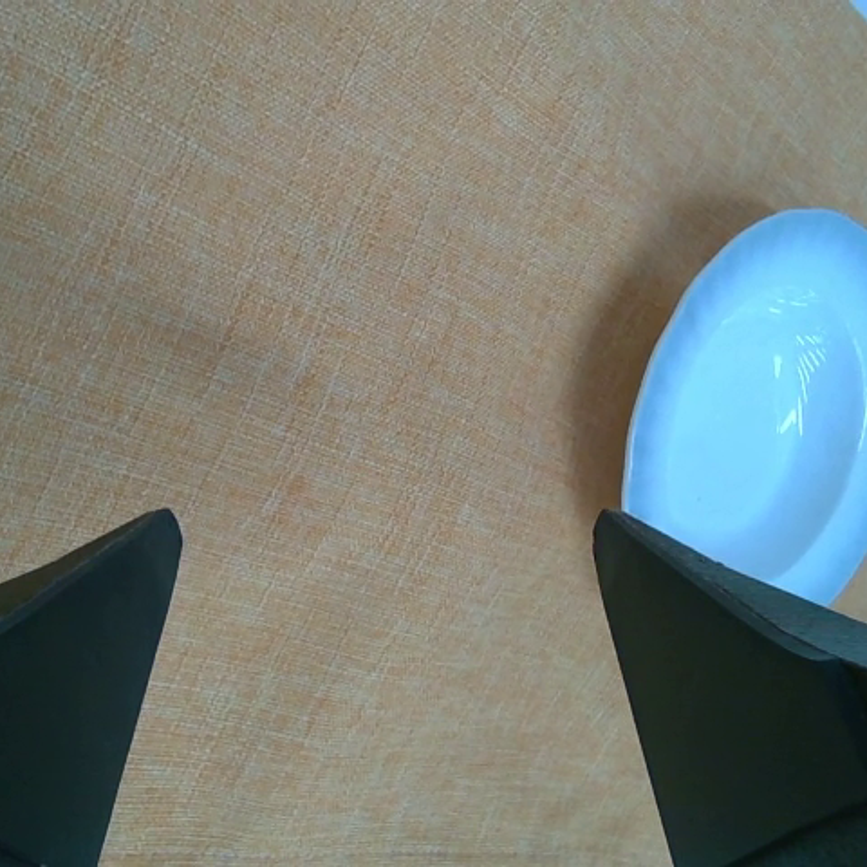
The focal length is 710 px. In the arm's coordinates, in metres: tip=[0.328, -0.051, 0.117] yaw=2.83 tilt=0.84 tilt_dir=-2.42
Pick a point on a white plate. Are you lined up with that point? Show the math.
White plate: at (770, 441)
Going straight down, the gripper lands at: (259, 394)
Error right in the image ~ 0.229 m
Error up in the image ~ -0.044 m
Image right, in the arm's axes = (cos(yaw), sin(yaw)) = (cos(2.83), sin(2.83)) = (-0.952, 0.307)
Image up, in the arm's axes = (-sin(yaw), cos(yaw)) = (-0.307, -0.952)
Move = error right * image right + error up * image up = 0.229 * (-0.952, 0.307) + (-0.044) * (-0.307, -0.952) = (-0.205, 0.112) m
Goal = tip + move = (0.328, -0.051) + (-0.205, 0.112) = (0.123, 0.061) m
Length of the move = sqrt((-0.205)**2 + 0.112**2) = 0.234 m
Lined up (within 0.02 m)? 0.234 >= 0.02, so no
